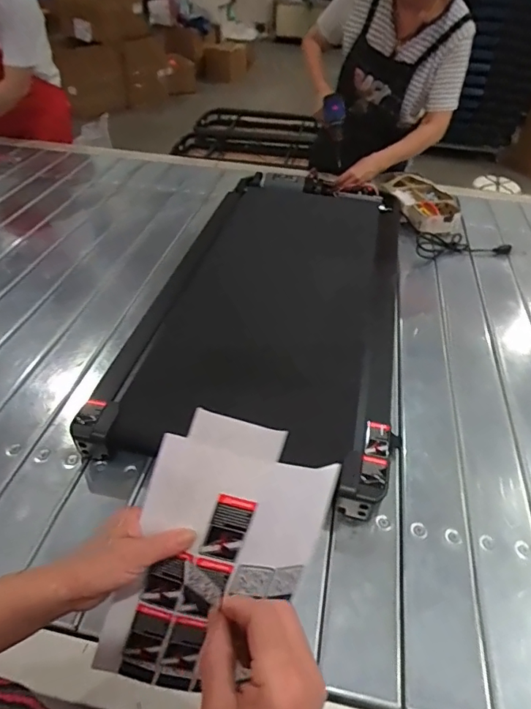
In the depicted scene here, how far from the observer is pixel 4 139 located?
1851 millimetres

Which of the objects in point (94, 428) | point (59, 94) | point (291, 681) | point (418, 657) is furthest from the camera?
point (59, 94)

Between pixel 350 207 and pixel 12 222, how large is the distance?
1.06m

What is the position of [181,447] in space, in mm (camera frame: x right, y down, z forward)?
(-71, 78, 399)

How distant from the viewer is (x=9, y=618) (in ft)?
1.20

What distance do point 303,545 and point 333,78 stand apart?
1676 mm

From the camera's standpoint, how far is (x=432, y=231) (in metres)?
1.41

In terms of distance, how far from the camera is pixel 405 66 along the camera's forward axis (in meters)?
1.46

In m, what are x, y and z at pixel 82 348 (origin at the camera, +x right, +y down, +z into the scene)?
(-0.394, -0.013, 1.023)

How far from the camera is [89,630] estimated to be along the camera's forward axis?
60.0cm

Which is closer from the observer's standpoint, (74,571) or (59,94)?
(74,571)

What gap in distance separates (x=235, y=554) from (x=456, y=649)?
371mm

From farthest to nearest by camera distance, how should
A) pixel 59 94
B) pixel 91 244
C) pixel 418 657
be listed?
pixel 59 94 → pixel 91 244 → pixel 418 657

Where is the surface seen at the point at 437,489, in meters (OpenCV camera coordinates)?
(0.276, 0.218, 0.769)

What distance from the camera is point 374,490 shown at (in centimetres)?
68.3

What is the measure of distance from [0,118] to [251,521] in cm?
195.0

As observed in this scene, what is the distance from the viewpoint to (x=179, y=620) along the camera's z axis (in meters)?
0.44

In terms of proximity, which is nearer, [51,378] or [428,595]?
[428,595]

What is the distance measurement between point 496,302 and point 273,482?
3.875ft

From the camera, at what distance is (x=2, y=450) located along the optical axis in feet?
2.58

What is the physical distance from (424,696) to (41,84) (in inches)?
83.23

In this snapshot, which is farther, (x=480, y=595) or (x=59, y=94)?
(x=59, y=94)

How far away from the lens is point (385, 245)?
128.4 cm
